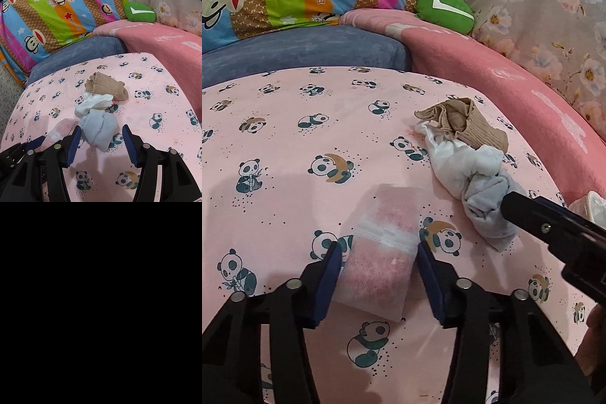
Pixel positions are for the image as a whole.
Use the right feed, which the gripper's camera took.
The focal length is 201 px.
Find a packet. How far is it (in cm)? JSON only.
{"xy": [379, 258], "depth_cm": 11.3}
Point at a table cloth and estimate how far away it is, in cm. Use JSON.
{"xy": [278, 209], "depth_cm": 13.1}
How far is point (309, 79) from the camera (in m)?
0.243
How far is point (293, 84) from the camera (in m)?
0.233
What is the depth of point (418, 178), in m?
0.169
